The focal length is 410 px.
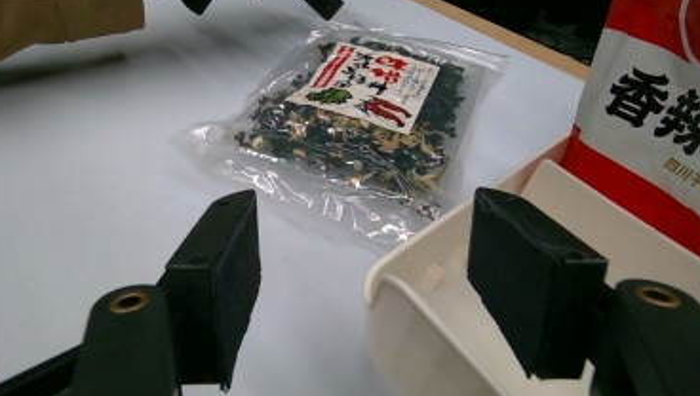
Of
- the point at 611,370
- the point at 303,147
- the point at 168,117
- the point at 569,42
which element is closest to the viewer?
the point at 611,370

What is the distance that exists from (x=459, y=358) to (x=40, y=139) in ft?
1.111

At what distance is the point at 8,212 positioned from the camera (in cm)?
25.9

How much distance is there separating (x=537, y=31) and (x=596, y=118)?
2.001m

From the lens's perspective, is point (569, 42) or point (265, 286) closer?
point (265, 286)

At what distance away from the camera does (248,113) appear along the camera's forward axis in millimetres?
324

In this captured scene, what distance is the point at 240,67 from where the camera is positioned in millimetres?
390

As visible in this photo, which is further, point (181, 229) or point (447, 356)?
point (181, 229)

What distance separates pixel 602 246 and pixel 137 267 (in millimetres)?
261

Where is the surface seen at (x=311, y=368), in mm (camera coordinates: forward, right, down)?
(209, -20, 86)

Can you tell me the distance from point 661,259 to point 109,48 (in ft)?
1.552

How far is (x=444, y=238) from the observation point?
0.222 metres

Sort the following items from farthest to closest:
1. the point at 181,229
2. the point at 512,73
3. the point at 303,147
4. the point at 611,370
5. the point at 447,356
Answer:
the point at 512,73
the point at 303,147
the point at 181,229
the point at 447,356
the point at 611,370

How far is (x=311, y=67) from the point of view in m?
0.368

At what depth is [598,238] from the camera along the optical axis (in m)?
0.225

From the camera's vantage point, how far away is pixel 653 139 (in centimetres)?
21.6

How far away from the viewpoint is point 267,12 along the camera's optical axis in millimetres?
476

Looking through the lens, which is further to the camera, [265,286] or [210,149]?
[210,149]

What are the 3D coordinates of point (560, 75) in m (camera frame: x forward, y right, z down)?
(0.423, 0.211, -0.124)

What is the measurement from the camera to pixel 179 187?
0.932 ft

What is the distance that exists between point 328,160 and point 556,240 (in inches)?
8.45

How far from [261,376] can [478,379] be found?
11.8cm

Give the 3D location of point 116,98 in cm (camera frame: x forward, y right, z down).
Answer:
(34.7, -20.3, -8.7)
